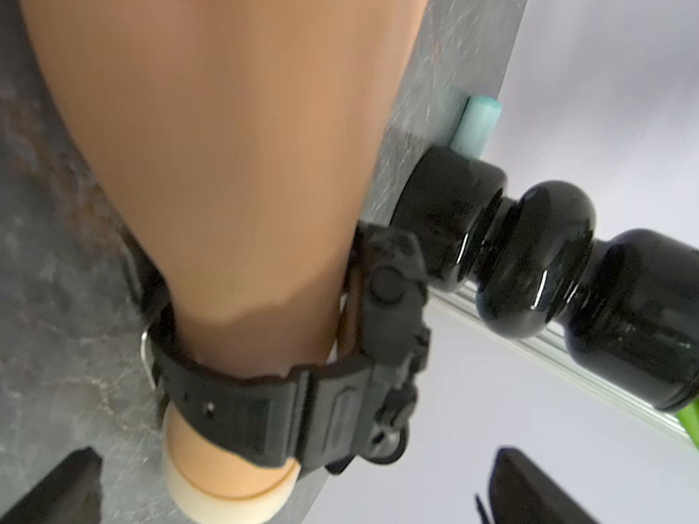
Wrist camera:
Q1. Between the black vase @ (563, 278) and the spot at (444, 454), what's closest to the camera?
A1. the black vase @ (563, 278)

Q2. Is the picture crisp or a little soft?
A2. A little soft

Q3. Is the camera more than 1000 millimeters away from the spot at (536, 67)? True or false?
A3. false

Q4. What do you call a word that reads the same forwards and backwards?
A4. A palindrome

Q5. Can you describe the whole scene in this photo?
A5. A black strap with a buckle and chunky fittings, like a rugged watch, is wrapped around a smooth tan, tapered form on a dark grey, marbled surface. Beside it is a glossy black object with rounded, bulging sections, with a small pale teal item near its end. The background is a plain pale wall, and dark gripper tips show at the edge of the view.

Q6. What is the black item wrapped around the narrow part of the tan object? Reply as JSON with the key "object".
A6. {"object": "watch-like strap"}

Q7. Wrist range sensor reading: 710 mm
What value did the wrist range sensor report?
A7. 710 mm

